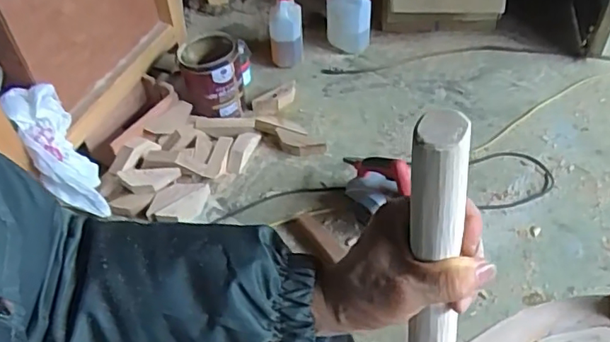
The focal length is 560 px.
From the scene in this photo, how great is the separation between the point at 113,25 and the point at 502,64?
1.20 metres

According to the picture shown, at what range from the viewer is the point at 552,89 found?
179.6cm

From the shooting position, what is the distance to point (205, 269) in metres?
0.38

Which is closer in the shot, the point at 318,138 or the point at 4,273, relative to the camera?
the point at 4,273

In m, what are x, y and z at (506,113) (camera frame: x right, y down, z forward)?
(0.615, -0.176, 1.719)

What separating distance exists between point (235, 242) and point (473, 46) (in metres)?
1.73

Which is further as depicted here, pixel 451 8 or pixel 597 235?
pixel 451 8

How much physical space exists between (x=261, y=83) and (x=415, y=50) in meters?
0.53

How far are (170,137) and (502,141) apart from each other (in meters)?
0.93

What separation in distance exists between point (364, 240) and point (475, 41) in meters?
1.71

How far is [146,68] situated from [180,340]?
54.95 inches

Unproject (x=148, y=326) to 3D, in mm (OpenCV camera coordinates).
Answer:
(-104, 103, 374)

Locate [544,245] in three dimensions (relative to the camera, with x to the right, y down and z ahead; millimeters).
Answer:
(578, 180, 1358)

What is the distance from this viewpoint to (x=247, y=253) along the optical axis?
38.1 centimetres

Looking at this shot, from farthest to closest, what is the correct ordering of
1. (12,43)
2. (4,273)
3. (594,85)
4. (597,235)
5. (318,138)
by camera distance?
(594,85), (318,138), (597,235), (12,43), (4,273)

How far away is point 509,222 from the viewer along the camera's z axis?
139.7cm

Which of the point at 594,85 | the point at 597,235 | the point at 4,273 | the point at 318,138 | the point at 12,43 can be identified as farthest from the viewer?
the point at 594,85

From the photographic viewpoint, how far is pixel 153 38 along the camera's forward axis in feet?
5.46

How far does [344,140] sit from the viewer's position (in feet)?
5.32

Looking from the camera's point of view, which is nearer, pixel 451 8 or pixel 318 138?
pixel 318 138

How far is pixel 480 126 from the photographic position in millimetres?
1660

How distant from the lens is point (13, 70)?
4.180 feet

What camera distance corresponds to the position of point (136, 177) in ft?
4.70
